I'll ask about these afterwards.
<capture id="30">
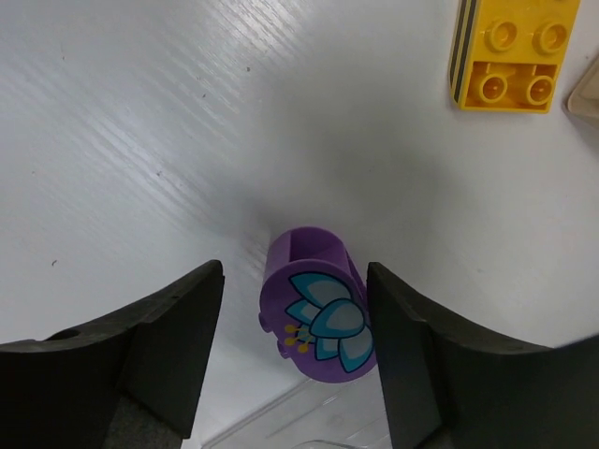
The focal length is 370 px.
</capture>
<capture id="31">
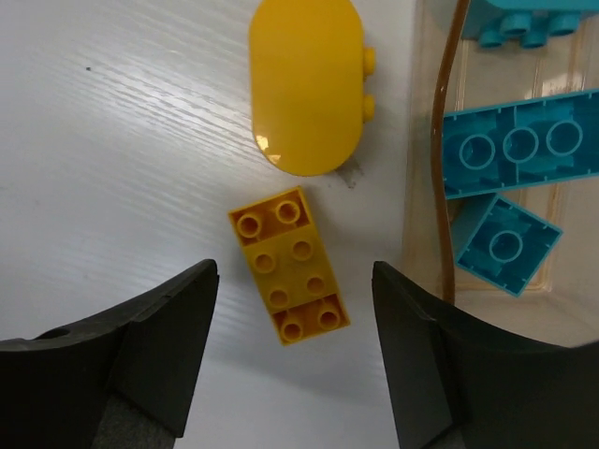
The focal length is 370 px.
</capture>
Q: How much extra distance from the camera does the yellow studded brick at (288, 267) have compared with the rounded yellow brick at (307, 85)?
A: Relative to the camera, the yellow studded brick at (288, 267) is deeper than the rounded yellow brick at (307, 85) by 2.6 centimeters.
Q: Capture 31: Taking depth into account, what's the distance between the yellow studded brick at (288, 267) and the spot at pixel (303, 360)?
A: A straight line from the yellow studded brick at (288, 267) to the spot at pixel (303, 360) would be 5.7 centimeters long.
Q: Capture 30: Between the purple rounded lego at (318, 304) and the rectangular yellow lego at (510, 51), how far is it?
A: distance from the rectangular yellow lego at (510, 51) to the purple rounded lego at (318, 304) is roughly 11.0 centimeters
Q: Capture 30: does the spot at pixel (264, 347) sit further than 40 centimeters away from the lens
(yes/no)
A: No
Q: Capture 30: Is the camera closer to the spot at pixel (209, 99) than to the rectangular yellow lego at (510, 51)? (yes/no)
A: No
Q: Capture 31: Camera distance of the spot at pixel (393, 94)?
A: Relative to the camera, the spot at pixel (393, 94) sits at a depth of 15.3 centimeters.
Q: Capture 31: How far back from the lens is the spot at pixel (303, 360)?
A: The range from the camera to the spot at pixel (303, 360) is 17.9 centimeters.
